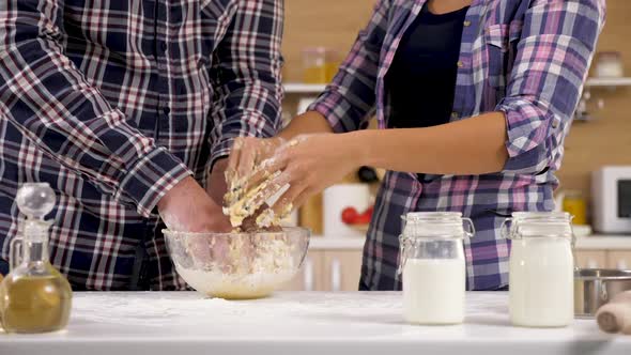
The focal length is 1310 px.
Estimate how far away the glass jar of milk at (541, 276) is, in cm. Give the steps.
Edge pixels: (541, 212), (541, 327)
Physical size ~ 15.3 cm
Apparent size = 327 - 212 = 115 px
Distance = focal length * physical size / apparent size = 1310 * 15.3 / 115 = 174.3 cm
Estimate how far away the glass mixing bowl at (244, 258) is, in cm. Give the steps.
Edge pixels: (166, 246), (309, 243)
Physical size ~ 22.9 cm
Apparent size = sqrt((309 - 166)**2 + (246 - 243)**2) = 143 px
Distance = focal length * physical size / apparent size = 1310 * 22.9 / 143 = 209.8 cm
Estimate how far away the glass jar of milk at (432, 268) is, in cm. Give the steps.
Edge pixels: (437, 211), (434, 324)
Physical size ~ 15.3 cm
Apparent size = sqrt((437 - 434)**2 + (324 - 211)**2) = 113 px
Distance = focal length * physical size / apparent size = 1310 * 15.3 / 113 = 177.4 cm
